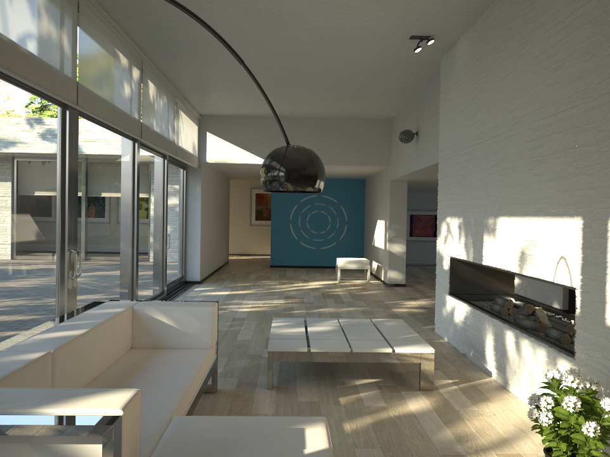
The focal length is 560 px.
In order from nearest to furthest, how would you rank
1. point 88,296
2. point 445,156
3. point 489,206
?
1. point 489,206
2. point 88,296
3. point 445,156

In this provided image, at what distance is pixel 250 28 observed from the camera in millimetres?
5381

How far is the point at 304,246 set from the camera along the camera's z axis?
13681mm

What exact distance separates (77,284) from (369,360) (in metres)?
2.48

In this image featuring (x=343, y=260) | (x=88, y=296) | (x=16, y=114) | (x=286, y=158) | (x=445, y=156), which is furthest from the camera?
(x=343, y=260)

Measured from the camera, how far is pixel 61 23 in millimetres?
4091

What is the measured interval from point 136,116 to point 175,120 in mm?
2107

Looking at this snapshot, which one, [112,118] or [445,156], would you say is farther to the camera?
[445,156]

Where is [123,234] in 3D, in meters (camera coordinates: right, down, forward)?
(-1.91, 0.06, 5.94)

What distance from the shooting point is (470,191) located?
516 centimetres

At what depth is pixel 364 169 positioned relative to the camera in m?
11.0

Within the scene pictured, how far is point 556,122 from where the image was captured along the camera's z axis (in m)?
3.47

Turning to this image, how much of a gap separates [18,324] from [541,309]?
3791 mm

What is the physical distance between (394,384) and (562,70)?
2478 mm

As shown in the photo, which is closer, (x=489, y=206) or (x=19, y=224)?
(x=19, y=224)

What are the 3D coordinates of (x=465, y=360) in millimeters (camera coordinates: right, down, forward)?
(1440, 1181, 5029)

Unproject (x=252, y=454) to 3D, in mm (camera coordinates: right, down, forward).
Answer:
(-198, 846, 2105)

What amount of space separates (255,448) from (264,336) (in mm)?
3720

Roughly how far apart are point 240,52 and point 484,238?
333 cm

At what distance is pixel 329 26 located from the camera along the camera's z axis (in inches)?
207

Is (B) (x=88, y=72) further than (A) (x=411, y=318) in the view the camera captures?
No

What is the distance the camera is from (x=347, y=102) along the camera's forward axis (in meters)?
8.80

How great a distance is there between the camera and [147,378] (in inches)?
121
